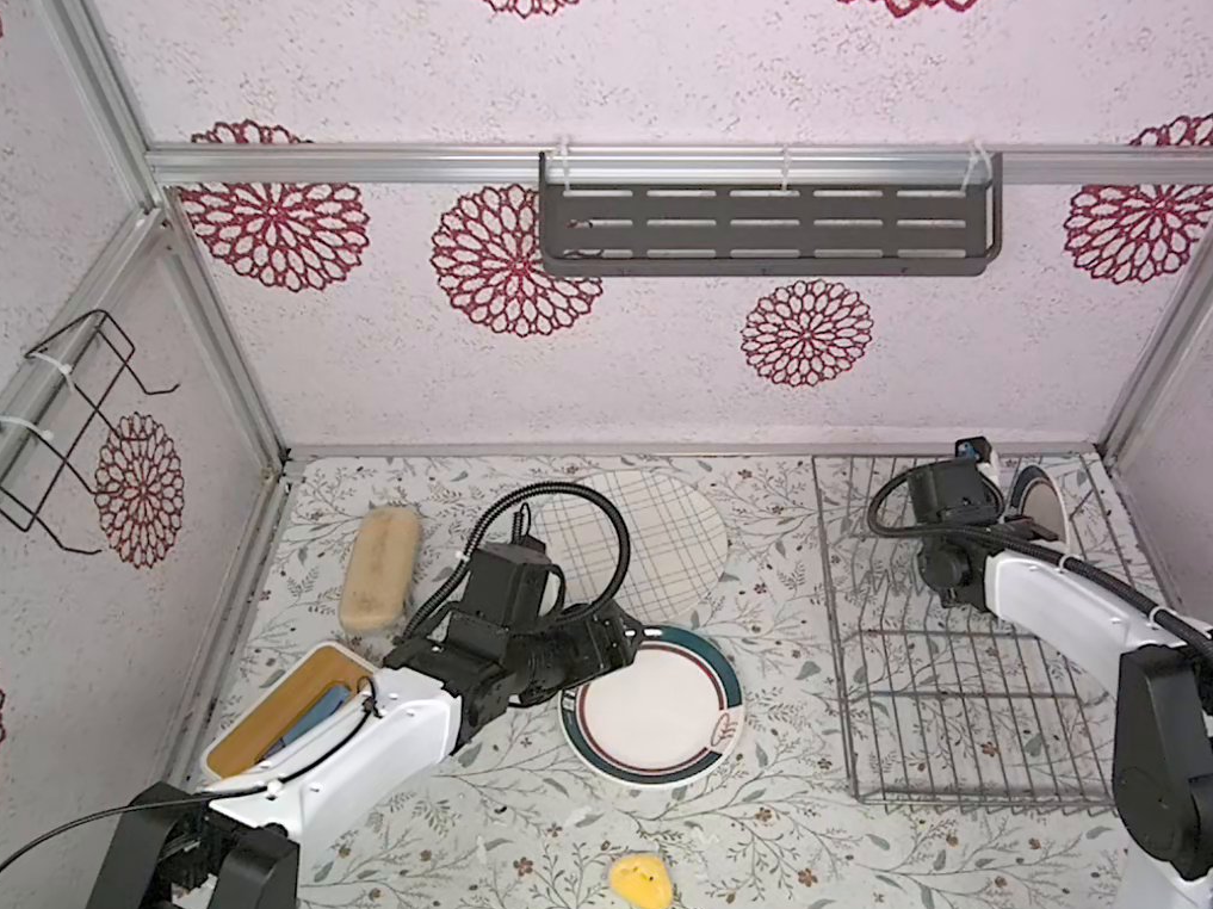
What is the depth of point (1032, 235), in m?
1.035
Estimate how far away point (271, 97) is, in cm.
90.0
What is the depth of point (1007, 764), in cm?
94.4
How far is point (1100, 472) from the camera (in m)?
1.235
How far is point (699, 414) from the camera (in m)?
1.246
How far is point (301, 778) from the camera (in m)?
0.499
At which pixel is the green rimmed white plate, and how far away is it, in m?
(643, 753), 0.936 m
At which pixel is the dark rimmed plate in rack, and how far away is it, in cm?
(1037, 490), 105.0 cm
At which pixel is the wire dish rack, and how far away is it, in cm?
(942, 705), 97.8 cm
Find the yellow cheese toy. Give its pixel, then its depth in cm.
(643, 878), 84.4 cm
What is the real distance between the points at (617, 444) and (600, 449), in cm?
2.5
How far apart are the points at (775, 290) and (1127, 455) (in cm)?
57.6
